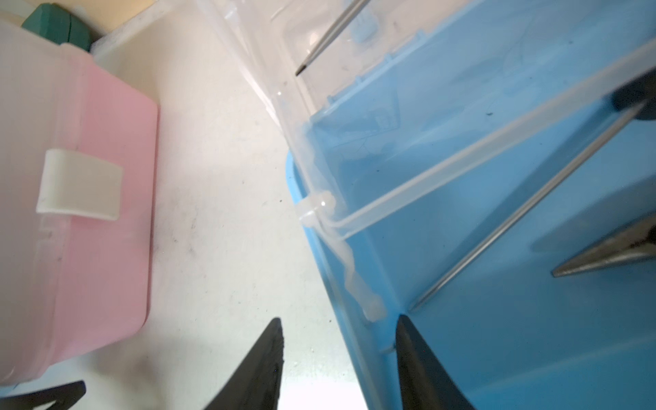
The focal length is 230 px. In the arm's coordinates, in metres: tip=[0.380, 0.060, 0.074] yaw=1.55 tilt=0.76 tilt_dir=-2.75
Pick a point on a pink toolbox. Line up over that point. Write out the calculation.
Pink toolbox: at (78, 123)
Spot straight below the gripper: (364, 305)
Gap right in the image ≈ -0.228 m
Gap up in the image ≈ 0.132 m
Image right, in the arm's axes = (cos(yaw), sin(yaw)) = (cos(1.55), sin(1.55)) = (0.021, 1.000)
Image up, in the arm's axes = (-sin(yaw), cos(yaw)) = (-1.000, 0.021)
Move = gap right × image right + gap up × image up = -0.228 × (0.021, 1.000) + 0.132 × (-1.000, 0.021) = (-0.137, -0.225) m
New position = tip + move = (0.380, 0.060) + (-0.137, -0.225) = (0.243, -0.165) m
Length of the move = √((-0.137)² + (-0.225)²) = 0.263 m
Lined up before the move (within 0.02 m)? 0.263 ≥ 0.02, so no
